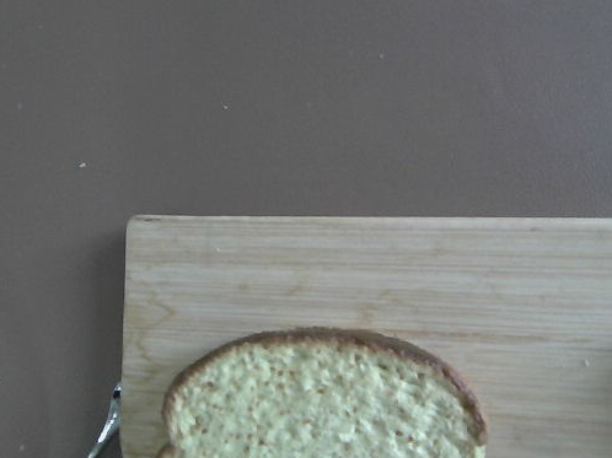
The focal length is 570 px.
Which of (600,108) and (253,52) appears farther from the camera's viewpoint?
(253,52)

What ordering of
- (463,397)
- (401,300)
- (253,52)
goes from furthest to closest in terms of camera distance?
1. (253,52)
2. (401,300)
3. (463,397)

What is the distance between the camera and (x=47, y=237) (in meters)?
0.243

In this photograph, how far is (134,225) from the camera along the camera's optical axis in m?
0.217

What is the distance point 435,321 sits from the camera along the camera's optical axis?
0.633ft

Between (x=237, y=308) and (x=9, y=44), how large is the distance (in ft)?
0.509

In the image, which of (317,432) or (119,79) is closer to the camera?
(317,432)

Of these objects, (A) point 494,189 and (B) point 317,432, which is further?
(A) point 494,189

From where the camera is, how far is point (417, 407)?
0.176 metres

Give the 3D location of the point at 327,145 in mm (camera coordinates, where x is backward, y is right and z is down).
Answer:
(-218, 8, -32)

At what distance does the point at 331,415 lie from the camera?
0.593 feet

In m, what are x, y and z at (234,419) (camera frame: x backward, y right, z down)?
(-0.188, -0.023, 0.061)

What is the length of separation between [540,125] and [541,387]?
0.091m

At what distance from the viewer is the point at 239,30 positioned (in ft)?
0.744

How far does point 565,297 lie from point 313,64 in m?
0.125

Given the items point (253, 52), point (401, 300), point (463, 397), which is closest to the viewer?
point (463, 397)

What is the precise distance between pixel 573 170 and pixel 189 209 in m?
0.146

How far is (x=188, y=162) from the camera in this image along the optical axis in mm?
230

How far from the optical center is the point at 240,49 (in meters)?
0.227

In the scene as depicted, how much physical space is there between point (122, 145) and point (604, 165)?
18.6 cm

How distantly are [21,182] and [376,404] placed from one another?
174mm

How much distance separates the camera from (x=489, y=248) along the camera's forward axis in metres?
0.190

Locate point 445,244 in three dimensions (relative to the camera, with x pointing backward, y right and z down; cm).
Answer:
(-19.3, 4.8, 0.6)
